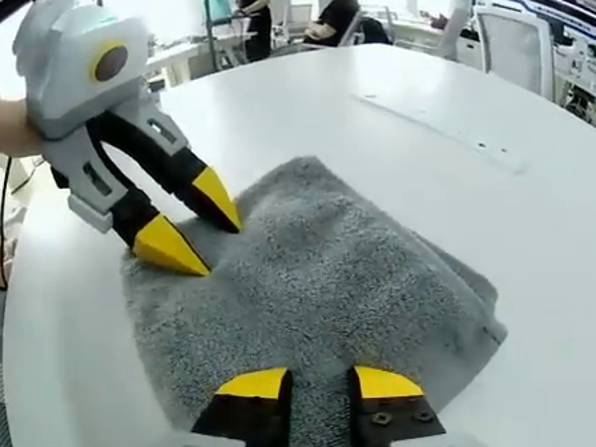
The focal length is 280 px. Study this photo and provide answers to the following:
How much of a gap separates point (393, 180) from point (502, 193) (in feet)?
0.379

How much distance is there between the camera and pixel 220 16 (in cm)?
143.0

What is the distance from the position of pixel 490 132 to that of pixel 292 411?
418 millimetres

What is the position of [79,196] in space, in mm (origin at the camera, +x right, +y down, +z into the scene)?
(-122, -18, 122)

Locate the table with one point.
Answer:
[563,240]

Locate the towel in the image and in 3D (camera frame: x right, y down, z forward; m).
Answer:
(323, 280), at (0.014, 0.030, 0.147)

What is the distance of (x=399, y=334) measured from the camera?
0.391ft

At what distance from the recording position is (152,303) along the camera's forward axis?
0.153m

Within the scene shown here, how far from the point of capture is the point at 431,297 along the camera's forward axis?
125mm

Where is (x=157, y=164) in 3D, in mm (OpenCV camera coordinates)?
(-96, -42, 174)

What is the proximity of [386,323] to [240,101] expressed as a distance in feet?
1.449

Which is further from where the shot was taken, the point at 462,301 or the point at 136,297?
the point at 136,297

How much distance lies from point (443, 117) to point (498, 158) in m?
0.117

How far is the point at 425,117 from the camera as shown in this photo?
1.160 feet

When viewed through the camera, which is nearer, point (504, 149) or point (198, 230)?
point (198, 230)

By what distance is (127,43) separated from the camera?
11.0 cm

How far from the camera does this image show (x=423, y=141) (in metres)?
0.300

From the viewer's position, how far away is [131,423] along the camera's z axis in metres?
0.111

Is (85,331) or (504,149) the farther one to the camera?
(504,149)
